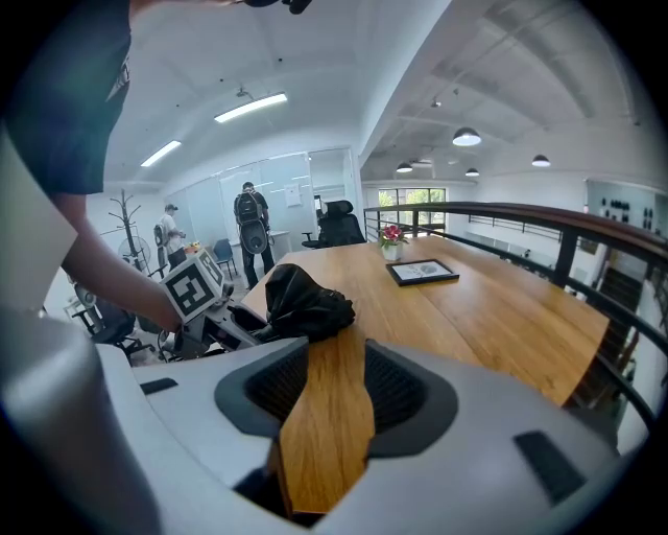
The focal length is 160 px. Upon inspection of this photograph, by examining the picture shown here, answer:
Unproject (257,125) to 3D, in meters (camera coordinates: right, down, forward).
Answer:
(-1.754, -3.046, 2.588)

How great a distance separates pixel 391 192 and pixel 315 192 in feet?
11.907

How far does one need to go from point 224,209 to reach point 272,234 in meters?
1.918

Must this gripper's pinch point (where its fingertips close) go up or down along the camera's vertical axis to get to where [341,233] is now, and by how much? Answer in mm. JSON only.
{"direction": "up", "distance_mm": 373}

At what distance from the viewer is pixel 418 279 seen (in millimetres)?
438

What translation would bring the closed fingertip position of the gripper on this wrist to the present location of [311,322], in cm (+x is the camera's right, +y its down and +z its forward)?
(-3.4, 4.4, 14.2)

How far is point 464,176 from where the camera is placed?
14.908ft

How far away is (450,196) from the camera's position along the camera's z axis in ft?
18.294

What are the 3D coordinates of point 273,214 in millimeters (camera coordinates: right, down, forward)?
(-1413, -1104, 3321)

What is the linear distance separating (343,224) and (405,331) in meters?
1.530

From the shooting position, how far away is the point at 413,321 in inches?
11.80

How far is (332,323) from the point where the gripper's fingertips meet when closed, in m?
0.167

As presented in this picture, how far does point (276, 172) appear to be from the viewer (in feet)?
9.980

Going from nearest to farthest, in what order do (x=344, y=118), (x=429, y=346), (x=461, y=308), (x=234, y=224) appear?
(x=429, y=346) → (x=461, y=308) → (x=344, y=118) → (x=234, y=224)

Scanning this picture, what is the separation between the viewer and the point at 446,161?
14.316 feet

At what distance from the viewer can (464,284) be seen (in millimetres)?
386

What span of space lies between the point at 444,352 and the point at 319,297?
236mm

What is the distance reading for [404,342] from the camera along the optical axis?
0.254 meters

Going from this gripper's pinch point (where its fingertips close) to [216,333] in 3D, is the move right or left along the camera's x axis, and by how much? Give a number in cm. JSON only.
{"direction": "left", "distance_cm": 16.4}

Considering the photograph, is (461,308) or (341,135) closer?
(461,308)

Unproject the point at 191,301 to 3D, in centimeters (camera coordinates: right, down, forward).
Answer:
(-18.8, 4.9, 15.8)

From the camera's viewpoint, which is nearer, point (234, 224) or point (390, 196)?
point (234, 224)

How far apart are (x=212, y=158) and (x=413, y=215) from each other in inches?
176.30

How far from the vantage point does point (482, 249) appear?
0.700m

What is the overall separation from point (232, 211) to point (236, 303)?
3987mm

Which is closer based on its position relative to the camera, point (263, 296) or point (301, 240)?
point (263, 296)

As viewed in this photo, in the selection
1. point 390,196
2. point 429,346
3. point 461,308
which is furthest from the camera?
point 390,196
